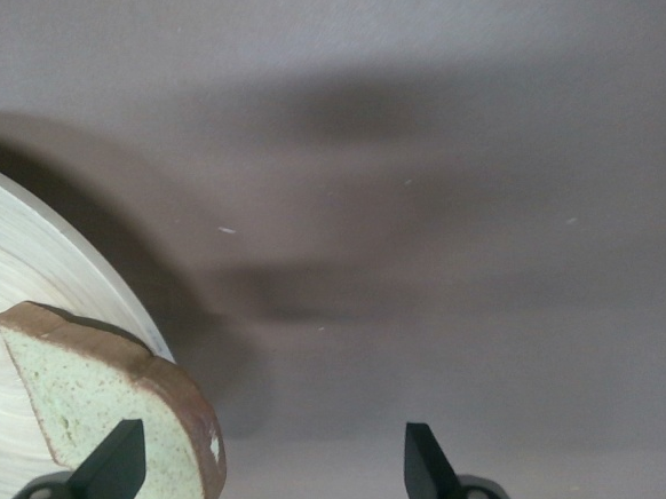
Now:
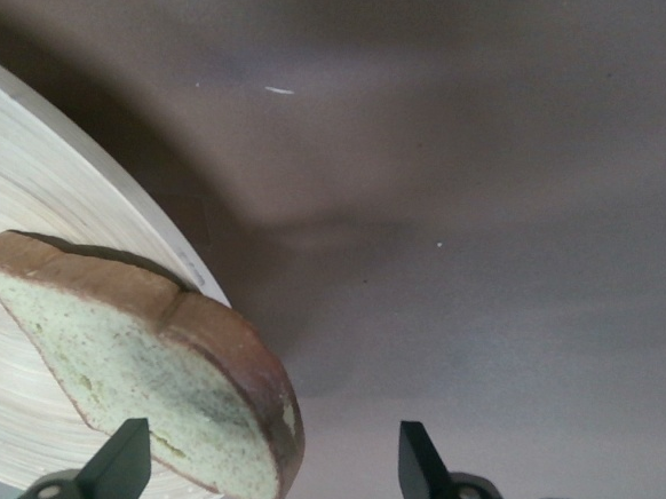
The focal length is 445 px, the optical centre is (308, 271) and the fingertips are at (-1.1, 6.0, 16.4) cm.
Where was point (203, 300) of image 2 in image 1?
[165, 362]
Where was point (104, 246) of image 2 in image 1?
[93, 318]
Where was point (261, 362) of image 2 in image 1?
[199, 406]
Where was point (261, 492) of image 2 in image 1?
out of view
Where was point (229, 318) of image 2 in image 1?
[181, 375]
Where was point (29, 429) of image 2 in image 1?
out of view
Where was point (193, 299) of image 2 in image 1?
[159, 361]
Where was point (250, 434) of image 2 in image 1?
[186, 458]
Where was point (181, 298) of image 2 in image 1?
[151, 360]
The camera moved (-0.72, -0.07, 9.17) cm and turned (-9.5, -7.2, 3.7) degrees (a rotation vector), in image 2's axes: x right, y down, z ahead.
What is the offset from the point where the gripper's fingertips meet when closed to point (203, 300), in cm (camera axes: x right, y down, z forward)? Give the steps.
In image 1: (165, 362)
Lens distortion: small
With the camera's turn undone = (165, 362) rotated by (9.5, 7.2, -3.7) degrees = (230, 292)
Disparity in x = 230 - 203 = 27 px
Pixels from centre = 230 - 308 = -78 px
Depth = (focal length * move right - pixels from centre * move ahead) / disparity = (445 * (-0.72) - (-78) * 9.17) / 27 = (-320.4 - (-715.26)) / 27 = 394.86 / 27 = 14.6 cm
Right of the camera = (x - centre x) * depth / focal length = (203 - 308) * 14.6 / 445 = -3.4 cm
Down from the camera = (y - centre y) * depth / focal length = (300 - 271) * 14.6 / 445 = 1.0 cm
Offset = (right, down, depth) - fingertips = (-3.4, 1.0, 14.6) - (-1.1, 6.0, 16.4) = (-2.3, -5.0, -1.8) cm
Between the fingers? no
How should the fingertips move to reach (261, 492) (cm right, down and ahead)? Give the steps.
In image 1: out of view, so can't triangulate
Depth: about 16.8 cm
Right of the camera = (x - centre x) * depth / focal length = (261 - 308) * 16.8 / 445 = -1.8 cm
Down from the camera = (y - centre y) * depth / focal length = (492 - 271) * 16.8 / 445 = 8.3 cm
Offset = (right, down, depth) - fingertips = (-1.8, 8.3, 16.8) - (-1.1, 6.0, 16.4) = (-0.7, 2.3, 0.4) cm
Between the fingers? no
